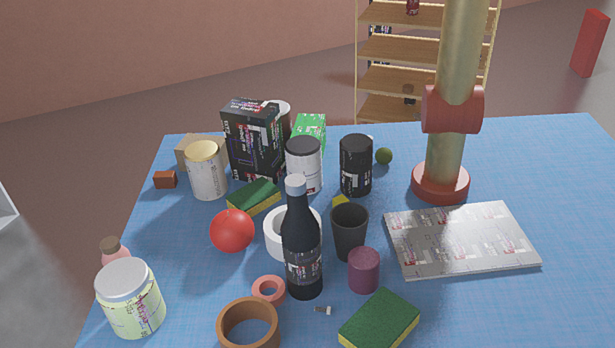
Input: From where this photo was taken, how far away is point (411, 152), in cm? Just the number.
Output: 107.1
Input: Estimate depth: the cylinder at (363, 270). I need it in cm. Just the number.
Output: 72.6
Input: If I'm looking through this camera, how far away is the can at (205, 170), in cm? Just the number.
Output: 92.1
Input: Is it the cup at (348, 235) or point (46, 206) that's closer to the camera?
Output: cup at (348, 235)
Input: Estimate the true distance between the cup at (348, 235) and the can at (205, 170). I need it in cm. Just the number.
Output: 32.9
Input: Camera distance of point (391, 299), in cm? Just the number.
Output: 72.1
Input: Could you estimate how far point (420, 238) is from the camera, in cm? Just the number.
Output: 84.6
